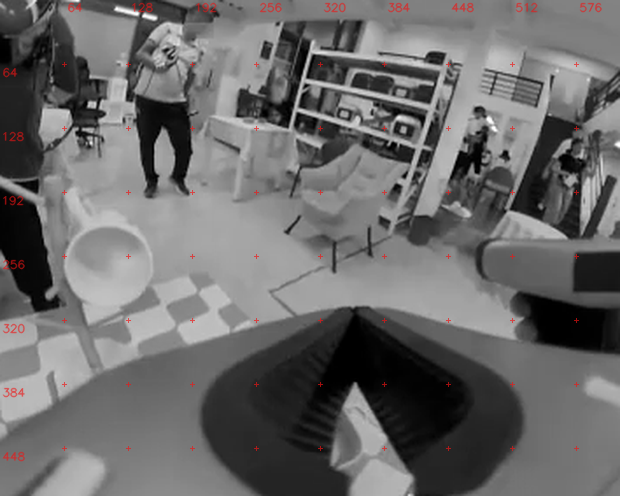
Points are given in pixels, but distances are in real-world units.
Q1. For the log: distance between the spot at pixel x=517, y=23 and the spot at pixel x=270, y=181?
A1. 3.60 m

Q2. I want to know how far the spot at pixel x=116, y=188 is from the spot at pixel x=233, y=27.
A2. 4.49 m

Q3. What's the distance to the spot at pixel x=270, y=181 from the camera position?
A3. 3.42 m

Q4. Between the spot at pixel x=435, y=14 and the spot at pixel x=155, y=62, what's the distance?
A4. 3.16 m

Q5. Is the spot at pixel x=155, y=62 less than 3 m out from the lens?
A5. yes

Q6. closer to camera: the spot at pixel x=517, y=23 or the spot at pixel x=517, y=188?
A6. the spot at pixel x=517, y=23

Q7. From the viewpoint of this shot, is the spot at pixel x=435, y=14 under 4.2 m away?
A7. yes

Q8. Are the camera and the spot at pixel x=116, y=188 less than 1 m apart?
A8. no

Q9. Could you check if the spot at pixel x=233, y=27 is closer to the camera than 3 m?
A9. no

